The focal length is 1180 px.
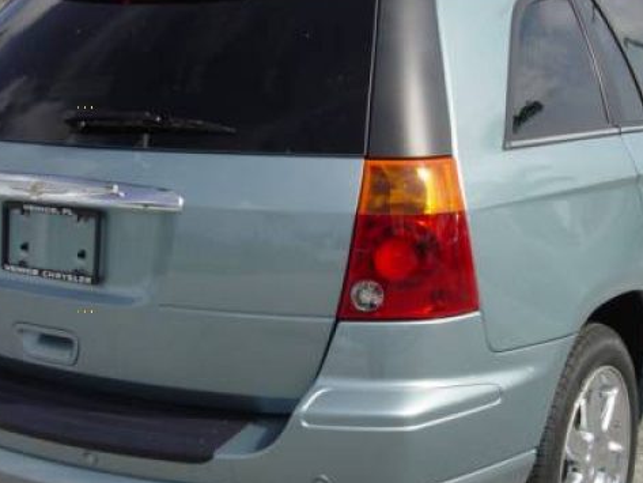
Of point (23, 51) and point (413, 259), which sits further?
point (23, 51)

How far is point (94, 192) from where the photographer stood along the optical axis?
9.27 ft

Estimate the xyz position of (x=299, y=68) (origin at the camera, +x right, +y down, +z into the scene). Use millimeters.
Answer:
(-51, -409, 2813)

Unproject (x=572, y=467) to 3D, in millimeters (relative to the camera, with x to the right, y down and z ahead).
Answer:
(694, 623, 3254)

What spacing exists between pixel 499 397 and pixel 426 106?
703 millimetres

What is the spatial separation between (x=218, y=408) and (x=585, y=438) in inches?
43.6

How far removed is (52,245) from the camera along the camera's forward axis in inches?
115

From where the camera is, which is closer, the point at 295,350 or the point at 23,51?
the point at 295,350

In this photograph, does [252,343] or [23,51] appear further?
[23,51]

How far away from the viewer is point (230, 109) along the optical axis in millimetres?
2821

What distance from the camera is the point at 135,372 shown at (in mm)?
2837

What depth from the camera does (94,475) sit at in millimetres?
2777

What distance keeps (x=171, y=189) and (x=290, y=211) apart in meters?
0.30

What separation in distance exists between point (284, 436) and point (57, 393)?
2.21ft

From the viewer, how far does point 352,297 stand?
264cm

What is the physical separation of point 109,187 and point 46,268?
0.92 feet

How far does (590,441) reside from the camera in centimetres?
331

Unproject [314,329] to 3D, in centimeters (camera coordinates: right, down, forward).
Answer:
(-2, 20, 266)

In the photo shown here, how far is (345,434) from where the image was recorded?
2.59 m

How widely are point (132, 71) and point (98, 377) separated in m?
0.77

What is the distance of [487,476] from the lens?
2.79 meters
